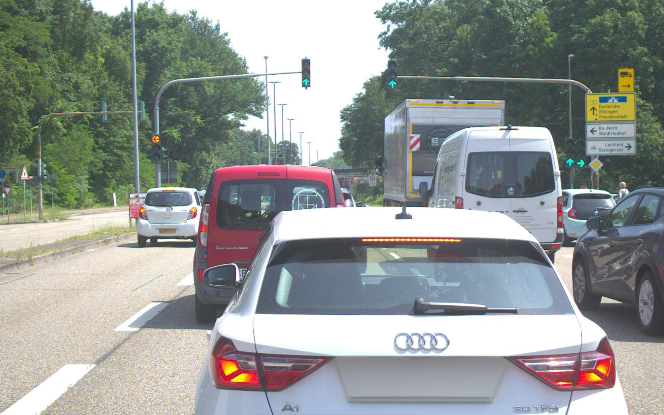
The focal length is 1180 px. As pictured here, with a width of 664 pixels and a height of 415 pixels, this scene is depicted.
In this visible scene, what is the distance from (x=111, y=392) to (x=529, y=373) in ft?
16.9

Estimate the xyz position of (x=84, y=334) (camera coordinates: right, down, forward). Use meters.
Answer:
(-2.53, 1.35, 12.23)

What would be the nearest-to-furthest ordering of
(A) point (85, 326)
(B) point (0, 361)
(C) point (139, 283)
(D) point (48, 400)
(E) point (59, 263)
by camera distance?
(D) point (48, 400), (B) point (0, 361), (A) point (85, 326), (C) point (139, 283), (E) point (59, 263)

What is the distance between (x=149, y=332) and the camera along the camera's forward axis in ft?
40.6

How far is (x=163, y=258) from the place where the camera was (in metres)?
25.0

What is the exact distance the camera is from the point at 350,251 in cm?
462

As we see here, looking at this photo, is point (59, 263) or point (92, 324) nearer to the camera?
point (92, 324)

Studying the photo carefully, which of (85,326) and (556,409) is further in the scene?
(85,326)

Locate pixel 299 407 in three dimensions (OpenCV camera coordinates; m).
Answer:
(-0.11, 0.73, 4.28)

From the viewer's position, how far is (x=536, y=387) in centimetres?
435

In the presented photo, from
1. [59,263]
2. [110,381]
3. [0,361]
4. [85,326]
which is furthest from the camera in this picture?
[59,263]

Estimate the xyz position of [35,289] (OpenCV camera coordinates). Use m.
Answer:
(-4.37, 1.27, 17.57)

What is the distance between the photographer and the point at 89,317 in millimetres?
13858

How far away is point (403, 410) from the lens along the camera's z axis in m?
4.39

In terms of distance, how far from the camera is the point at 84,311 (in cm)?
1454

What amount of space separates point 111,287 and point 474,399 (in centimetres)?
1420

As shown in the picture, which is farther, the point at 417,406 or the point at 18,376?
the point at 18,376

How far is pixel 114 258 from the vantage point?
81.5 ft

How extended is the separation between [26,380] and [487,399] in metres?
5.73

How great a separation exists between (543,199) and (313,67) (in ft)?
88.7

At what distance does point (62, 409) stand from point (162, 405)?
68cm

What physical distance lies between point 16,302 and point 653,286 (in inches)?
321

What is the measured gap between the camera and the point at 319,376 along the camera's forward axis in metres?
4.32
